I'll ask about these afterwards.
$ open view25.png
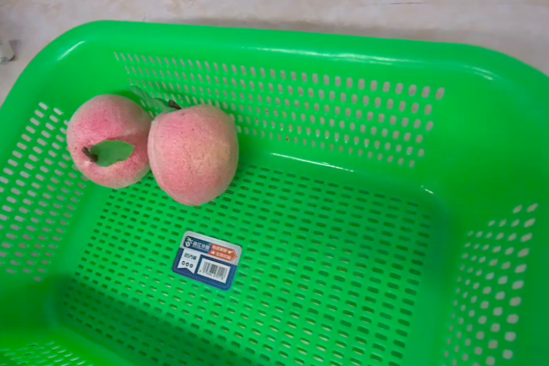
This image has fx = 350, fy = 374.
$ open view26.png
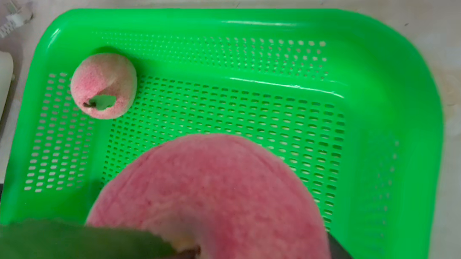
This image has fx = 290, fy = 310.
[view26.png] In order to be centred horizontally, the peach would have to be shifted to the right.
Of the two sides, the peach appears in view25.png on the left.
